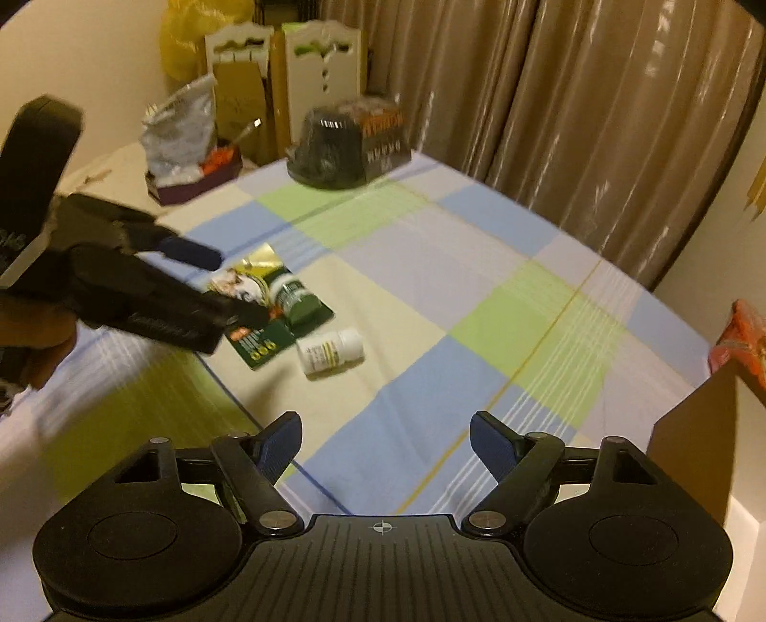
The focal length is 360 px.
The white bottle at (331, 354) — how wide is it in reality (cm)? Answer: 2.6 cm
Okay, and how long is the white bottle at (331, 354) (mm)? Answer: 48 mm
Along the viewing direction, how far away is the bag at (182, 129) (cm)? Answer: 81.8 cm
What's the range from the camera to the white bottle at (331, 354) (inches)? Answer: 10.0 in
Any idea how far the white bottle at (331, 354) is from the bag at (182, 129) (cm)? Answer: 100.0 cm
